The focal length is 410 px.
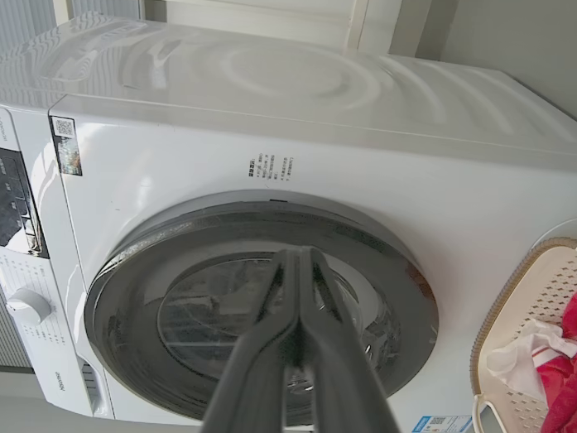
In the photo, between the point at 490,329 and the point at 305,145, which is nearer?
the point at 305,145

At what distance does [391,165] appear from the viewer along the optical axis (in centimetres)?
45.6

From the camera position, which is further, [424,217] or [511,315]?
[511,315]

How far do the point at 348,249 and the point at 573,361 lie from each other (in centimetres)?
35.8

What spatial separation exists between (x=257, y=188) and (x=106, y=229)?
0.198 meters

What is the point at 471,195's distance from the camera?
480 mm

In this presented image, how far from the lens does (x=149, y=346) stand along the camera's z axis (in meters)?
0.605

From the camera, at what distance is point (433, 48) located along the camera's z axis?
1152 mm

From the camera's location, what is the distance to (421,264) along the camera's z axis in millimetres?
537

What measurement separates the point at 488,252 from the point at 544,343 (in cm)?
17.0

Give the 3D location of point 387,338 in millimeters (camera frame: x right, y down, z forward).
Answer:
(140, 175, 578)

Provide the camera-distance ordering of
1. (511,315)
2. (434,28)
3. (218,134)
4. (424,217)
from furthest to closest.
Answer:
(434,28)
(511,315)
(424,217)
(218,134)

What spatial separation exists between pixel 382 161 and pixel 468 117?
0.202 meters

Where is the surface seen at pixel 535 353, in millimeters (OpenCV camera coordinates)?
(353, 197, 571)

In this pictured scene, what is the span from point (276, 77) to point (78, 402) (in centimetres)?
67.6

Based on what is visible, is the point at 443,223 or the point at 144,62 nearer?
the point at 443,223

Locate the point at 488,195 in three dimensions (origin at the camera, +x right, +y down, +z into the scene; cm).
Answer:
(23.5, -2.4, 48.1)

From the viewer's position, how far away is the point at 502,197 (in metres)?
0.483

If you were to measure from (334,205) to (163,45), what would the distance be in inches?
17.96

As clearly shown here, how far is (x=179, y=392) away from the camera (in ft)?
2.170

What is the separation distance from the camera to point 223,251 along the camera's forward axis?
1.626 ft

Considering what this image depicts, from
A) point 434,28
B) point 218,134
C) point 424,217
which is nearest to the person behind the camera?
point 218,134

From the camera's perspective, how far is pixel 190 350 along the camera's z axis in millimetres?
659
